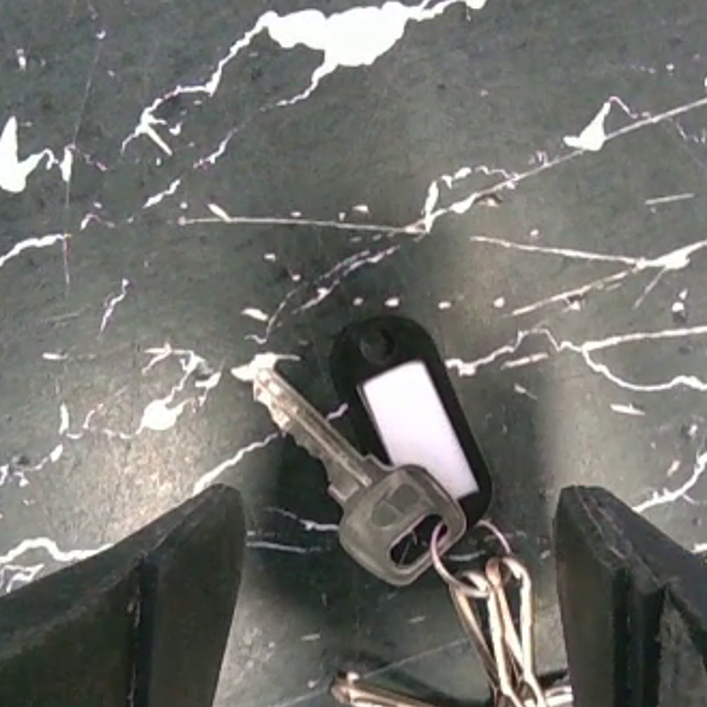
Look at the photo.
depth of the key seen at (396,508)
A. 39.1 centimeters B. 17.5 centimeters C. 26.1 centimeters D. 11.7 centimeters
B
If the jaws kept going straight ahead, would they pass within 1 centimeter of the key seen at (396,508)?
A. Yes B. No
B
